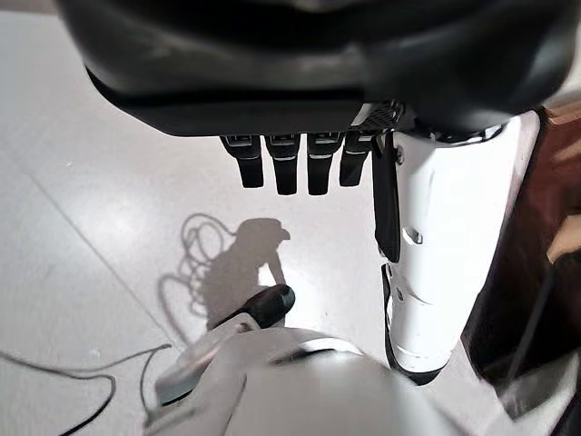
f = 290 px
**Question:** Are the camera and the spot at (182,144) more than 90 cm apart? True or false?
**Answer:** False.

**Question:** Tell me the distance between the camera and the spot at (197,202).
**Answer:** 60.5 cm.

**Question:** Quick sanity check: the spot at (12,324) more than 90 cm out from the camera? True or false?
**Answer:** False.

**Question:** Compute the depth of the spot at (186,276) in camera coordinates.
**Answer:** 56.8 cm.

